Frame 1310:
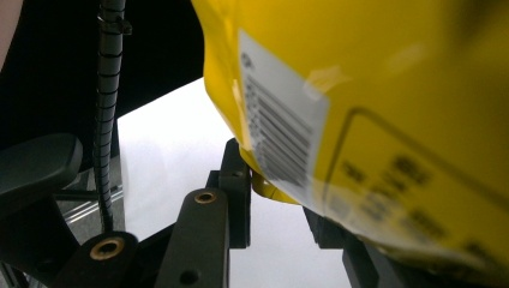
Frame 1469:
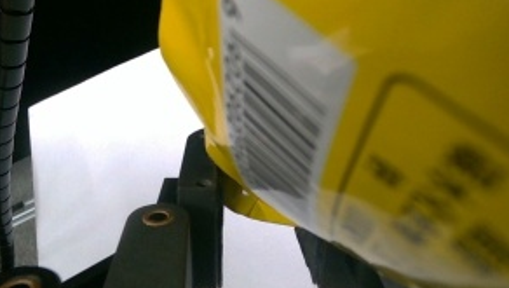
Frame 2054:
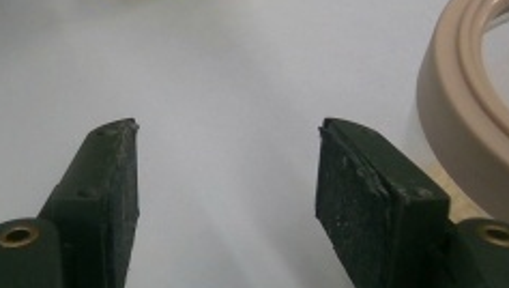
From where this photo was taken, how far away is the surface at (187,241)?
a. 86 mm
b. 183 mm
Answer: b
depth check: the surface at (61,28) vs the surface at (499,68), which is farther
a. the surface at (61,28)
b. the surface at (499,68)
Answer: a
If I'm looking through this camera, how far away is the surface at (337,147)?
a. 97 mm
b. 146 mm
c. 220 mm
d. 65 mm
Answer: a
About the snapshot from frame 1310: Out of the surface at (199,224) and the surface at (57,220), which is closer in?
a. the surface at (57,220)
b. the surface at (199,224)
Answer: b
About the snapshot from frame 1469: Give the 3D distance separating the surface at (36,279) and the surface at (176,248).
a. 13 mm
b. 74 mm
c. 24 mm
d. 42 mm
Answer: c
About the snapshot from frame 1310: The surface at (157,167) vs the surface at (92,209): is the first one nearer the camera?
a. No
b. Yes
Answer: b
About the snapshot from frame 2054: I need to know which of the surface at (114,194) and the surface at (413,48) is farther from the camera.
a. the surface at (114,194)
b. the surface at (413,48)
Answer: b
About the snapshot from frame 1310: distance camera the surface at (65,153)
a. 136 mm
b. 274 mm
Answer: b
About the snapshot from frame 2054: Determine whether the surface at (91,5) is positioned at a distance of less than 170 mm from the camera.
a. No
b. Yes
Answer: a
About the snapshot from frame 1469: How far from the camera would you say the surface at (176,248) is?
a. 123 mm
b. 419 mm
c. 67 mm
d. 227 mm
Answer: c
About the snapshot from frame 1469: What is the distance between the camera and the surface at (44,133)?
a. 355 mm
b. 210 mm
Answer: a
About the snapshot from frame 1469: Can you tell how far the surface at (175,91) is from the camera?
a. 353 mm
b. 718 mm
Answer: a
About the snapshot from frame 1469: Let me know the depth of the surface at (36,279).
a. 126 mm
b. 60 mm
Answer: b
